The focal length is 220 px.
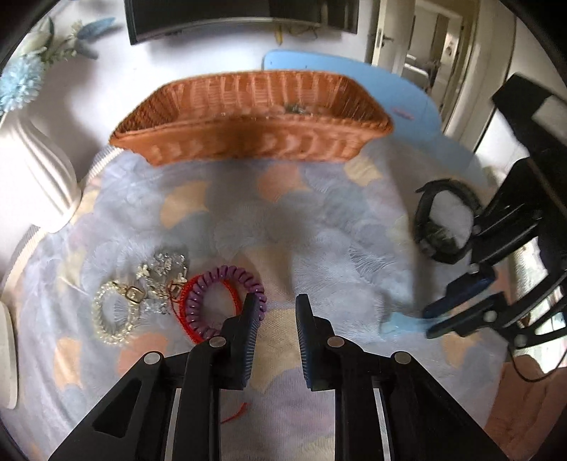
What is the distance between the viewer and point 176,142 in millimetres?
176

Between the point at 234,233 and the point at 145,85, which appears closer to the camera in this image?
the point at 234,233

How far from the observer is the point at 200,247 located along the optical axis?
16.3 centimetres

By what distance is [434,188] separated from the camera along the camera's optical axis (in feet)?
0.47

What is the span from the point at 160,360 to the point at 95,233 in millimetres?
190

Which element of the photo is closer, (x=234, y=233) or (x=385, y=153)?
(x=234, y=233)

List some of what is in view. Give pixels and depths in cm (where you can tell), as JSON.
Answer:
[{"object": "purple coil bracelet", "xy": [228, 277]}, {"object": "white ribbed vase", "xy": [46, 174]}, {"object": "light blue mat", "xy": [407, 103], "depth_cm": 33.2}, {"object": "black watch", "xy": [442, 223]}, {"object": "red cord bracelet", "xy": [183, 304]}, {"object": "wicker basket", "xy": [247, 141], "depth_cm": 18.9}]

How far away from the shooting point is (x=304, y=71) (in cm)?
25.1

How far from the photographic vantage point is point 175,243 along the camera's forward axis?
164mm

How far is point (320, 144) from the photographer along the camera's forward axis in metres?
0.19

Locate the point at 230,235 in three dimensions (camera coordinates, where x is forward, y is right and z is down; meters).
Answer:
(0.169, -0.038, -0.005)

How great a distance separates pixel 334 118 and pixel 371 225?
0.10 meters

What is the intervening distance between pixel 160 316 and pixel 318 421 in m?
0.13

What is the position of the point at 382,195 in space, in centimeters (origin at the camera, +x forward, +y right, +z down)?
(19.7, 10.3, -4.7)

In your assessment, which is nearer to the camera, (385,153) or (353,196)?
(353,196)

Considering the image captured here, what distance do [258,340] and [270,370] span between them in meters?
0.02

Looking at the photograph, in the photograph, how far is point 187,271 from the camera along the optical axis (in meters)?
0.15

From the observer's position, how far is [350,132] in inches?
6.39
